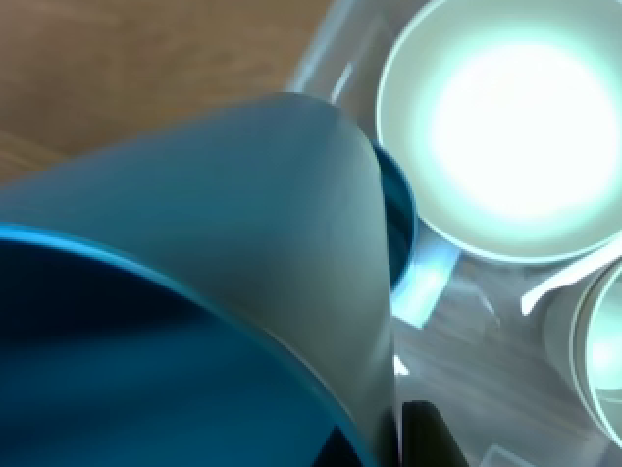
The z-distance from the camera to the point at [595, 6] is 347 millimeters.
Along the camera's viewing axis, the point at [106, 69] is 529 millimeters out.
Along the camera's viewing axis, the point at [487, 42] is 393 millimeters out.
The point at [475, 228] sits 397 millimeters from the camera.
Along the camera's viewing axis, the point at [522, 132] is 403 millimeters out.
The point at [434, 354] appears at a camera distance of 431 millimeters.
